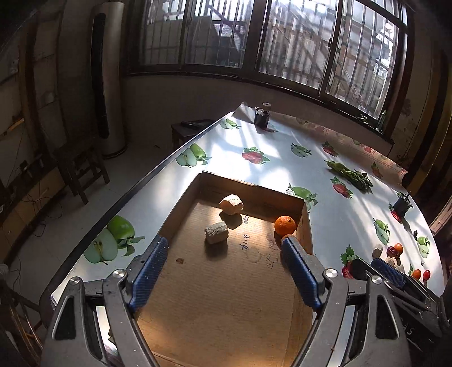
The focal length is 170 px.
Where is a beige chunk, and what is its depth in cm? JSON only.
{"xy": [231, 204], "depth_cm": 27.6}
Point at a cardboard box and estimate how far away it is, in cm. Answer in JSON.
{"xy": [225, 303], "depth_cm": 18.2}
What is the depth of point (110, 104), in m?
1.27
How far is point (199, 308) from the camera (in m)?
0.17
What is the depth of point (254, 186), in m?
0.30
